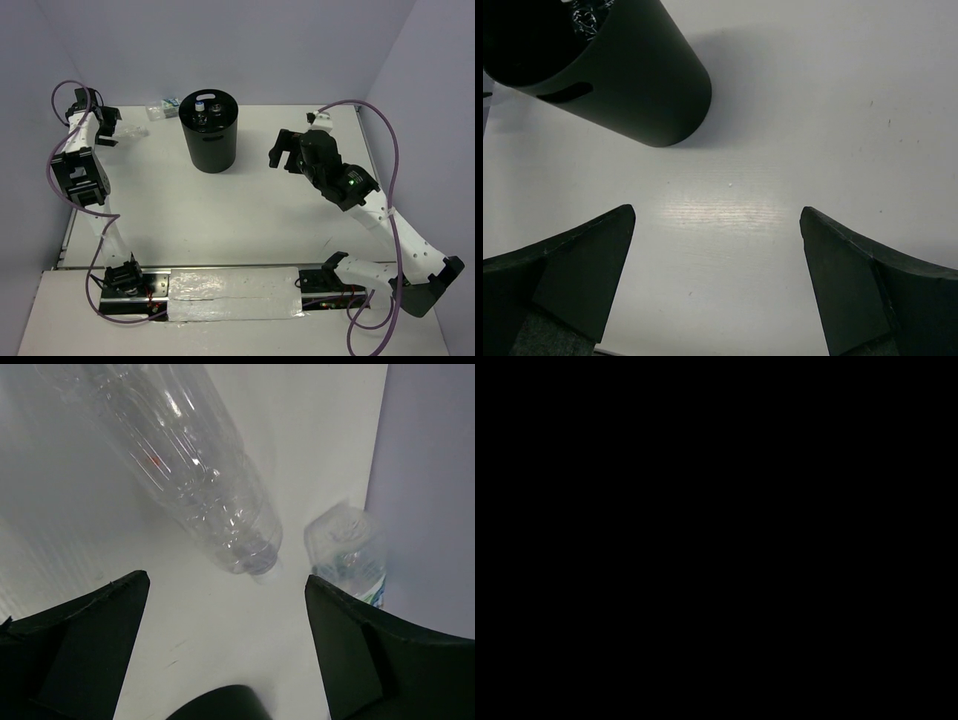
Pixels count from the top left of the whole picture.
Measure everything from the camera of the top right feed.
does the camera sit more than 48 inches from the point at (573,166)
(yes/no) no
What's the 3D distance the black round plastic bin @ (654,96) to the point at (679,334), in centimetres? 34.6 centimetres
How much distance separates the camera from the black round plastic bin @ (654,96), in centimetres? 36.0 centimetres
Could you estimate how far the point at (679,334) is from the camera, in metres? 0.435 metres
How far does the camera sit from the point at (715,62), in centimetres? 50.1 centimetres
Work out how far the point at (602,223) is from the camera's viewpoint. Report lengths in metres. 0.117 metres
